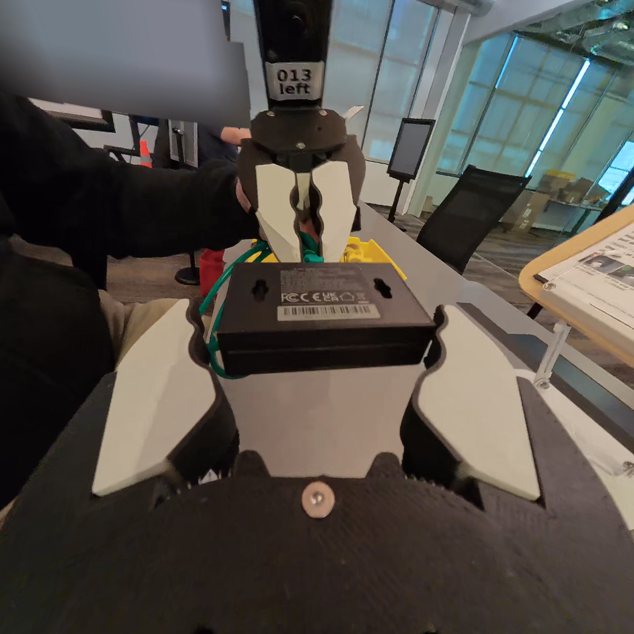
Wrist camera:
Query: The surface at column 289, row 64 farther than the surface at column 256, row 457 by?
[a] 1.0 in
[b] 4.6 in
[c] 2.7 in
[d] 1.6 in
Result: b
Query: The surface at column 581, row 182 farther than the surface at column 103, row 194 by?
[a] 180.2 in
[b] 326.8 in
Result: a
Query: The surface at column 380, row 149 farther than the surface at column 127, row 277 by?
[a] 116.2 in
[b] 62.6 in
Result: a
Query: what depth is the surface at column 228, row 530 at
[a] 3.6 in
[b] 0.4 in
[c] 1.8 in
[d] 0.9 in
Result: c
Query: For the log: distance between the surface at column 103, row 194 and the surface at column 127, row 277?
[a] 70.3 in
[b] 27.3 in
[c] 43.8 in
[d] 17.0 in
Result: a
